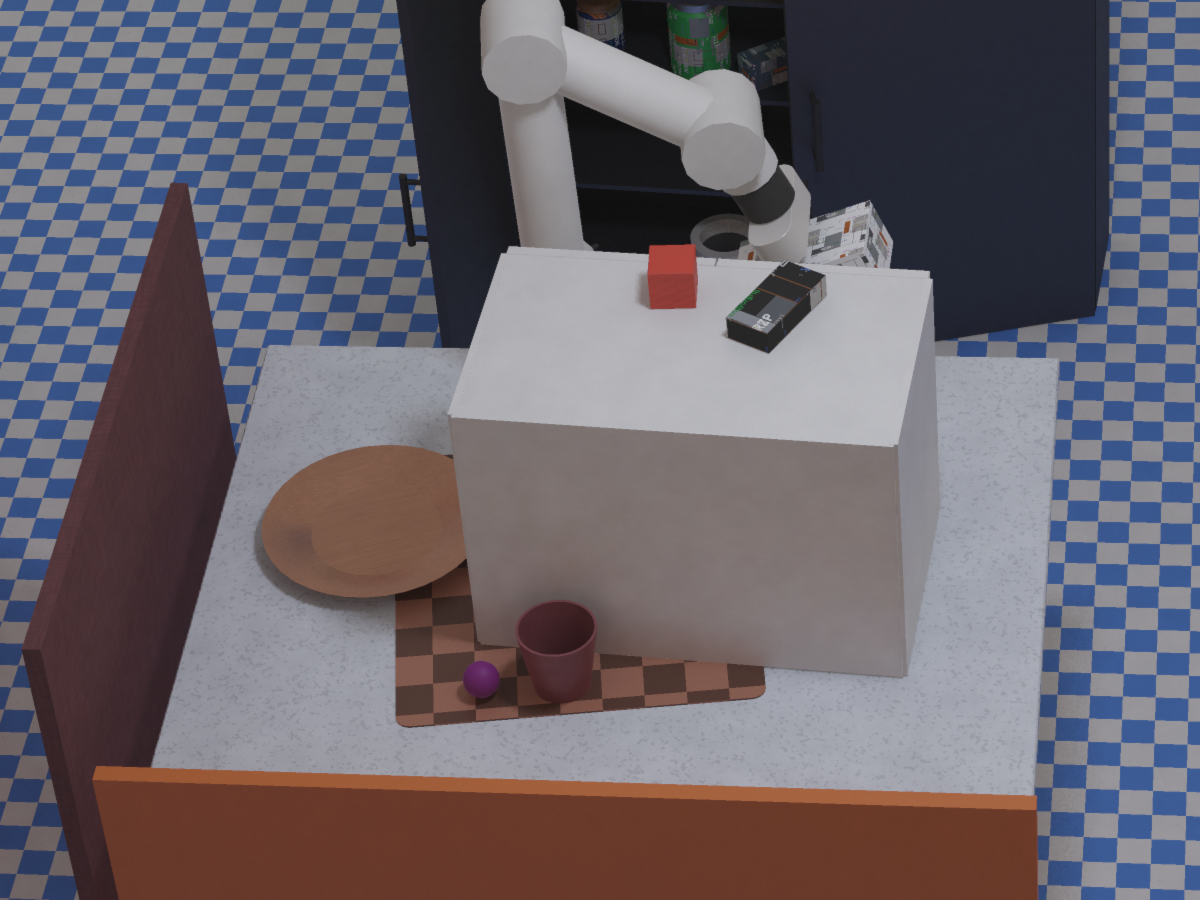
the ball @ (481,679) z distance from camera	4.49 meters
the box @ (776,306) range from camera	4.41 meters
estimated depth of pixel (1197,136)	6.17 meters
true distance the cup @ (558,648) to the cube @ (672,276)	0.42 meters
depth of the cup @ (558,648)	4.53 meters
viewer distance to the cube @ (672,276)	4.44 meters
